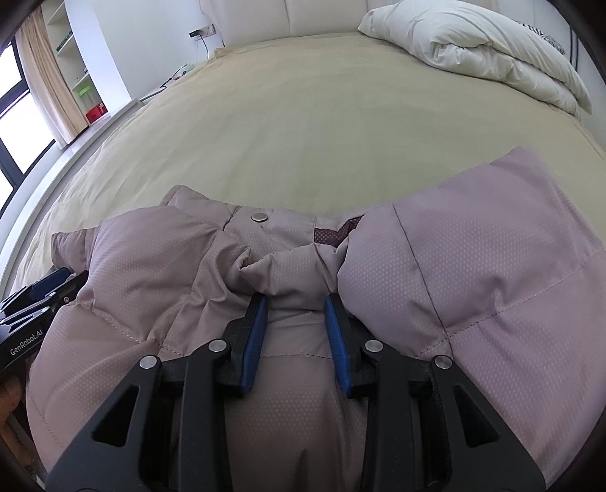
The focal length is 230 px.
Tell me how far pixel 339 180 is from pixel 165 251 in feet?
0.494

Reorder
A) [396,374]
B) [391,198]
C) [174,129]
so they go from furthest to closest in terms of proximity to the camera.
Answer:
[174,129], [391,198], [396,374]

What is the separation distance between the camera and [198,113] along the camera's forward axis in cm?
37.5

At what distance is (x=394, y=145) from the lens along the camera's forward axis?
0.218 metres

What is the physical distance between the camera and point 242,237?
13.4 centimetres

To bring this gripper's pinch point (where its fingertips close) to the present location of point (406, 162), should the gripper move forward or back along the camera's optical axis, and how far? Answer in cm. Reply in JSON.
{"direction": "forward", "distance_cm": 7.1}

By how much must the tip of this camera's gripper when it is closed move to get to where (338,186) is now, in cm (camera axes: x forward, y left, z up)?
(6.5, -3.6, 8.6)

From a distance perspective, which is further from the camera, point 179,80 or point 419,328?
point 179,80

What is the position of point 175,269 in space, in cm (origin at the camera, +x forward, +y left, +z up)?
(12.2, 6.9, -1.5)

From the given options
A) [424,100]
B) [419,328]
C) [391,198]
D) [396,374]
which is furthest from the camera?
[424,100]

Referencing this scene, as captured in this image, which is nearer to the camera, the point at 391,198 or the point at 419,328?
the point at 419,328

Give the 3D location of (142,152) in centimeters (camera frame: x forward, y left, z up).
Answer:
(33.4, 27.8, 16.6)

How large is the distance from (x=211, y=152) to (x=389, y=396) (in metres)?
0.302

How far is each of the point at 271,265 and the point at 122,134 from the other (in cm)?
66.5

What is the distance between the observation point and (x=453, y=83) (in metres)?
0.331

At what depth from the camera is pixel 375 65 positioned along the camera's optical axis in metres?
0.419

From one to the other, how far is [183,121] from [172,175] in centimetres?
19.7

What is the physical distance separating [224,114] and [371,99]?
24.1cm

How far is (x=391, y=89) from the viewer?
1.031ft

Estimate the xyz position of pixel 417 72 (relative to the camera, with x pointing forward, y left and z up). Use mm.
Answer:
(377, -282, 398)

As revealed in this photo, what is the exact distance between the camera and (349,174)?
20.1 cm

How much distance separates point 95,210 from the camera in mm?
265

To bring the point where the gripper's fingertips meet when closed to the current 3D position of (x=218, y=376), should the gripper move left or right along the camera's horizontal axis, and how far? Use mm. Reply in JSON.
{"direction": "left", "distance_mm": 26}

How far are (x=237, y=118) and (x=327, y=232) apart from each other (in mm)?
287

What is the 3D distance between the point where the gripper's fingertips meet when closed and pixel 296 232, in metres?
0.043

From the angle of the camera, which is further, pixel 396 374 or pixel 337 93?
pixel 337 93

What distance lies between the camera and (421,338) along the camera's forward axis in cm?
8.6
